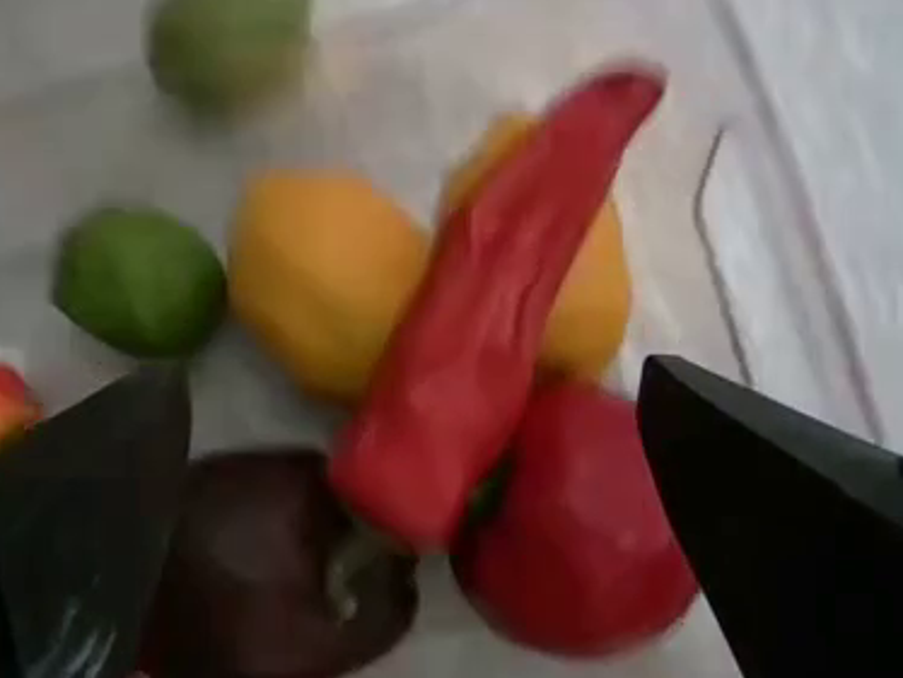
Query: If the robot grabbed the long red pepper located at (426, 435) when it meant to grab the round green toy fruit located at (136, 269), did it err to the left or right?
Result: right
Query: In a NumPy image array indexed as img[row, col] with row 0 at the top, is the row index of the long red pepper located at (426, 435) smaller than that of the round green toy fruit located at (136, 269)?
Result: no
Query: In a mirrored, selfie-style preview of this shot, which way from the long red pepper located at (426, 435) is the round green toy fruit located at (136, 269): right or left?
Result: right
